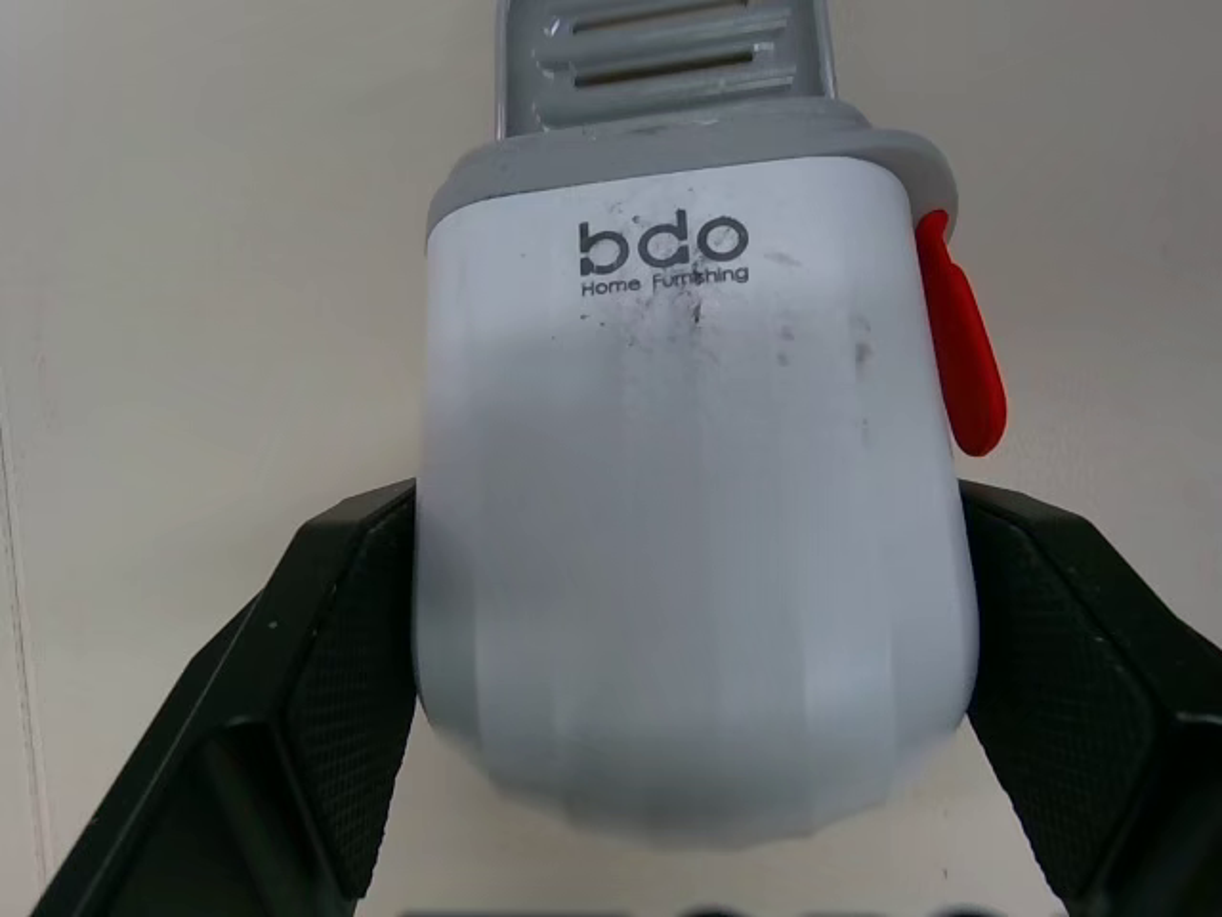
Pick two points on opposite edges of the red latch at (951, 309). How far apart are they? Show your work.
True size ≈ 3.2 cm
Edges: (926, 214), (989, 452)
Size in the image = √((989 − 926)² + (452 − 214)²) = 246 px
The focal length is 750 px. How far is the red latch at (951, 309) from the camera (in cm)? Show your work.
Depth = focal length × true size / size in the image = 750 × 3.2 / 246 = 9.8 cm
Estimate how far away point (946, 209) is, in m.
0.097
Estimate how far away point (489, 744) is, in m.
0.074
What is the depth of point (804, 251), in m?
0.082
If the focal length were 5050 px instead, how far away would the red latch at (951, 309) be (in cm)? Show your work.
Depth = focal length × true size / size in the image = 5050 × 3.2 / 246 = 65.7 cm
